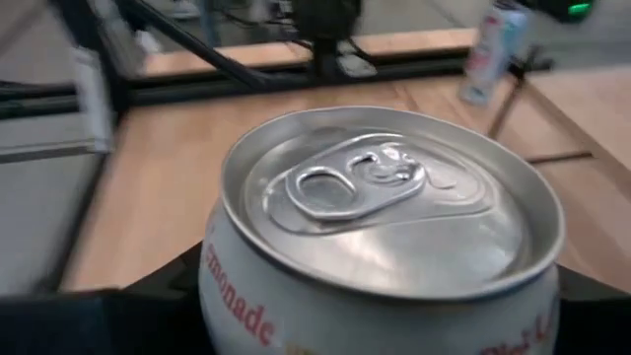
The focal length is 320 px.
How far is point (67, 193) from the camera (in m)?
0.424
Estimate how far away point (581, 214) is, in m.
0.397
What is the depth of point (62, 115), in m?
0.540
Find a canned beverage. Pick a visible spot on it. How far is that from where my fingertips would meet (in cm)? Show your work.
Where the fingertips would meet: at (345, 231), depth ≈ 10.9 cm
Canned beverage: at (503, 28), depth ≈ 44.7 cm
Forward = object depth − fingertip depth = 44.7 − 10.9 = 33.8 cm
Right of the fingertips ≈ 25.5 cm
Down from the fingertips ≈ -22.7 cm
Straight-line distance = √(forward² + right² + down²) = √(33.8² + 25.5² + (-22.7)²) = 48.0 cm
